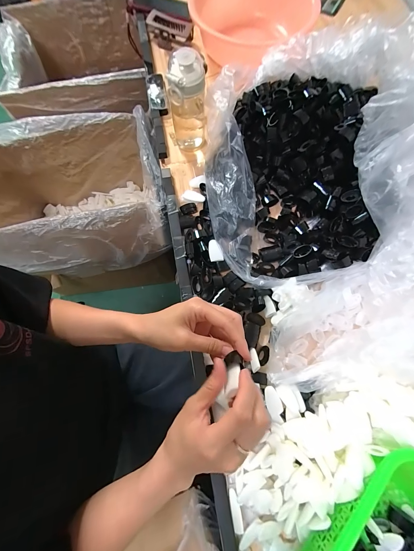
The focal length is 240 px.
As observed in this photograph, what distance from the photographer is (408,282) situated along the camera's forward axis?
1.182 ft

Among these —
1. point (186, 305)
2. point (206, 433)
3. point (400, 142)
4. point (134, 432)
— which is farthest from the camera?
point (134, 432)

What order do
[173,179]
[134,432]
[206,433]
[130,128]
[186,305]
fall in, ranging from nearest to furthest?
[206,433] < [186,305] < [134,432] < [173,179] < [130,128]

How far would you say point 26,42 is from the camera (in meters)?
0.865

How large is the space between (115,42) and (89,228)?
94.0 centimetres

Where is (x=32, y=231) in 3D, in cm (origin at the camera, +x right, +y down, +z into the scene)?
(-41.9, -10.5, 57.4)

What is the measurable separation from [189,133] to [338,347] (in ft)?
1.746

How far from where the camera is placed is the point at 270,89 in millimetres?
533

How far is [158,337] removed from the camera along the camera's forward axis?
0.282 metres

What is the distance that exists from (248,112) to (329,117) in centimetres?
16.3

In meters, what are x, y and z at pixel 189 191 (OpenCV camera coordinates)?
(-0.038, -0.181, 0.521)

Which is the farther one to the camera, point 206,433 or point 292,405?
point 292,405

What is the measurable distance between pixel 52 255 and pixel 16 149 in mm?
343

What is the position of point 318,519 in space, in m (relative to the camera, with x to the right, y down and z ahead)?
(0.148, 0.324, 0.336)

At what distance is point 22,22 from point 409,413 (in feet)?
5.851

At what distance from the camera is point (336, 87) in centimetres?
52.4

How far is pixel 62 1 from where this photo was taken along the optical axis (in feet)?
3.105

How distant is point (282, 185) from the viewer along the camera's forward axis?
52.3 cm

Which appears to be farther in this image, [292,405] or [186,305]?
[292,405]

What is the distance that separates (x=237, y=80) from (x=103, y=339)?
603 mm

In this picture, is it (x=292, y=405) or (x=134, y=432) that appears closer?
(x=292, y=405)

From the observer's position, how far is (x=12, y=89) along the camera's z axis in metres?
0.739

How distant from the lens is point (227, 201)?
461mm
